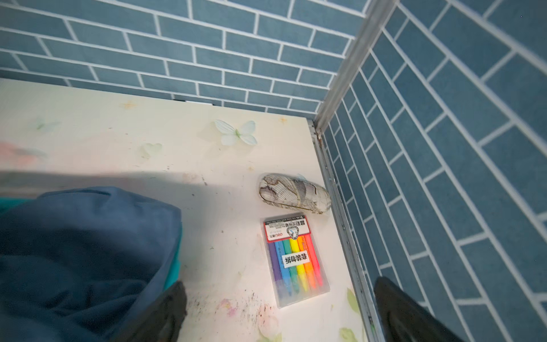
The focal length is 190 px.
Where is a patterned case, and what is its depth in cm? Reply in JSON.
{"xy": [293, 192], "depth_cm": 39.9}
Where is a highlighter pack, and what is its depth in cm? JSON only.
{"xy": [294, 257], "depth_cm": 35.6}
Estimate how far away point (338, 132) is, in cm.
52.3
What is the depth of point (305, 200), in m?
0.398
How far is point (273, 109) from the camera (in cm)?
57.1
